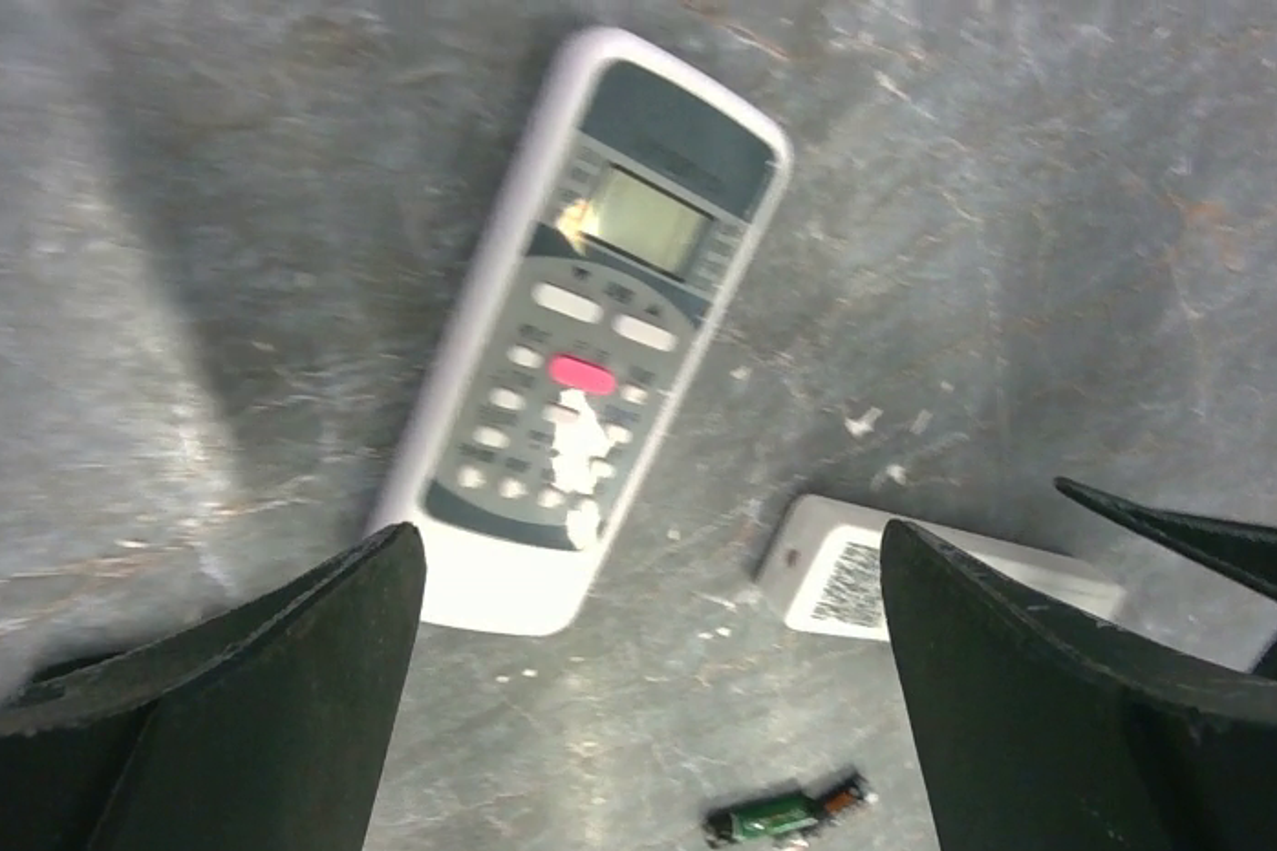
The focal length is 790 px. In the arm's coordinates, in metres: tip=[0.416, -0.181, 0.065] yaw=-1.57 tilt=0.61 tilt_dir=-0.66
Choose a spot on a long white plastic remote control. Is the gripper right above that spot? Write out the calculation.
Long white plastic remote control: at (644, 183)
Spot straight below the gripper: (587, 465)
Offset right in the picture ≈ 0.014 m
Offset up in the picture ≈ 0.060 m
Picture right, in the arm's axes = (cos(yaw), sin(yaw)) = (cos(-1.57), sin(-1.57)) = (0.001, -1.000)
Picture up, in the arm's axes = (-sin(yaw), cos(yaw)) = (1.000, 0.001)
Move = offset right × picture right + offset up × picture up = 0.014 × (0.001, -1.000) + 0.060 × (1.000, 0.001) = (0.060, -0.014) m
Goal = tip + move = (0.416, -0.181) + (0.060, -0.014) = (0.476, -0.195) m
Length of the move = √(0.060² + (-0.014)²) = 0.062 m
Lined up (within 0.02 m)? 0.062 ≥ 0.02, so no
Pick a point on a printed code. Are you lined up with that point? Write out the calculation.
Printed code: at (849, 604)
Spot straight below the gripper: (587, 465)
Offset right in the picture ≈ 0.077 m
Offset up in the picture ≈ -0.059 m
Picture right, in the arm's axes = (cos(yaw), sin(yaw)) = (cos(-1.57), sin(-1.57)) = (0.001, -1.000)
Picture up, in the arm's axes = (-sin(yaw), cos(yaw)) = (1.000, 0.001)
Move = offset right × picture right + offset up × picture up = 0.077 × (0.001, -1.000) + (-0.059) × (1.000, 0.001) = (-0.059, -0.077) m
Goal = tip + move = (0.416, -0.181) + (-0.059, -0.077) = (0.357, -0.258) m
Length of the move = √((-0.059)² + (-0.077)²) = 0.097 m
Lined up (within 0.02 m)? 0.097 ≥ 0.02, so no
